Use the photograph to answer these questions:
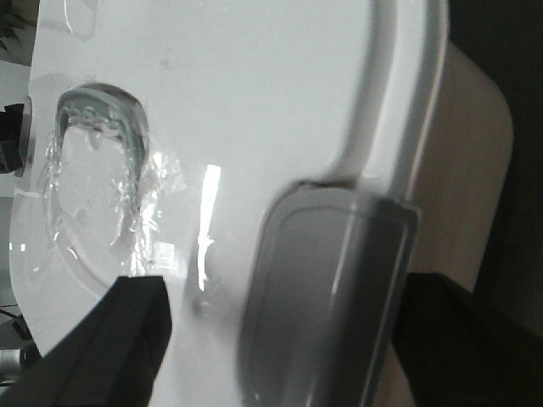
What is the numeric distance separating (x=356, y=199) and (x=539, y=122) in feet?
0.52

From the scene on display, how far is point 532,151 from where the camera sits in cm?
19.9

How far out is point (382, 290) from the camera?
9.2 centimetres

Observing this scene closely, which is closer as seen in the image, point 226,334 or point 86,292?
point 226,334

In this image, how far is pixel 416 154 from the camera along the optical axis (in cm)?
9.3

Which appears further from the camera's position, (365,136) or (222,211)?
(222,211)

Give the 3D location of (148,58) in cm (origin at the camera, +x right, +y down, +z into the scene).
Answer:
(-4.9, -5.2, 16.9)

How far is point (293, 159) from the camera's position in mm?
103

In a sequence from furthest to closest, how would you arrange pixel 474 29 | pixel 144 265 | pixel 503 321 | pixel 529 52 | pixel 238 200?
1. pixel 474 29
2. pixel 529 52
3. pixel 144 265
4. pixel 238 200
5. pixel 503 321

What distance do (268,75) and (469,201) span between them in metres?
0.10

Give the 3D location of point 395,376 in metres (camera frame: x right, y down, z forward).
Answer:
(0.032, 0.049, 0.109)

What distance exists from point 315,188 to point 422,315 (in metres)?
0.04

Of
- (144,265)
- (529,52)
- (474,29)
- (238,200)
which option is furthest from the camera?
(474,29)

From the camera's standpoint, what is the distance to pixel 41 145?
282 millimetres

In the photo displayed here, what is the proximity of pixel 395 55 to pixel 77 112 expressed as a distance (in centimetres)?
18.5

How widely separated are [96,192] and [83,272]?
46mm

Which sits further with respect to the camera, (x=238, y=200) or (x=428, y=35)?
(x=238, y=200)

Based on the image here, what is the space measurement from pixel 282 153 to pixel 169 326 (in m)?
0.05

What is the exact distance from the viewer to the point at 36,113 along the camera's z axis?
0.981 feet

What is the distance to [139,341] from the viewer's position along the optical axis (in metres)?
0.08

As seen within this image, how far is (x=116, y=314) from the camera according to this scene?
91 mm

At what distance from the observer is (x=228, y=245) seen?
4.81 inches

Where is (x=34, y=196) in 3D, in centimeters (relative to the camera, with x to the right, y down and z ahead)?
(-16.3, 0.5, 29.2)
